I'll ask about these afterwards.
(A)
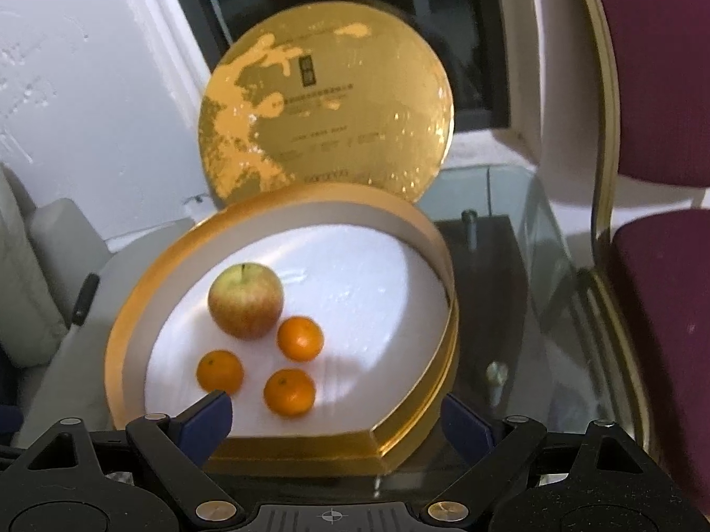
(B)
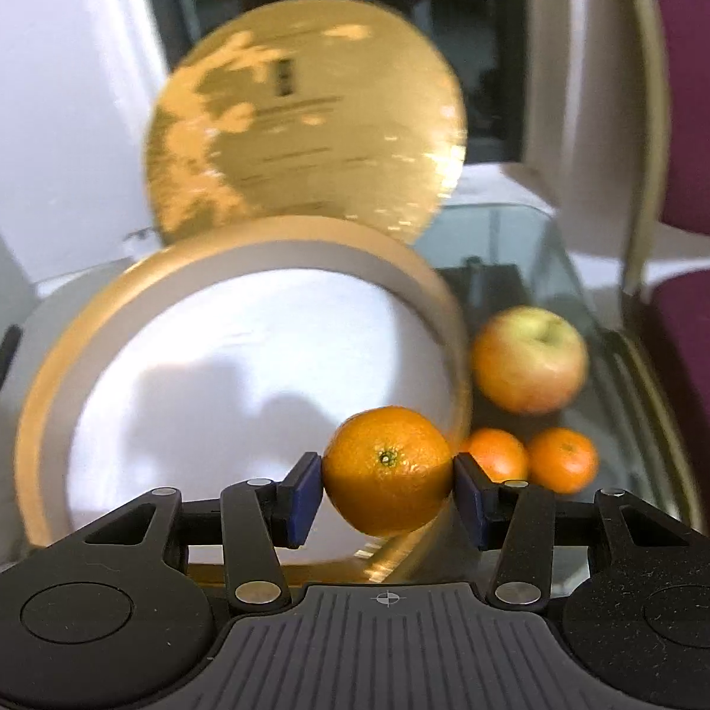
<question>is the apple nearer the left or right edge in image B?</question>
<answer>right</answer>
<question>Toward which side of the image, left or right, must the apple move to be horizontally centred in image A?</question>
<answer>right</answer>
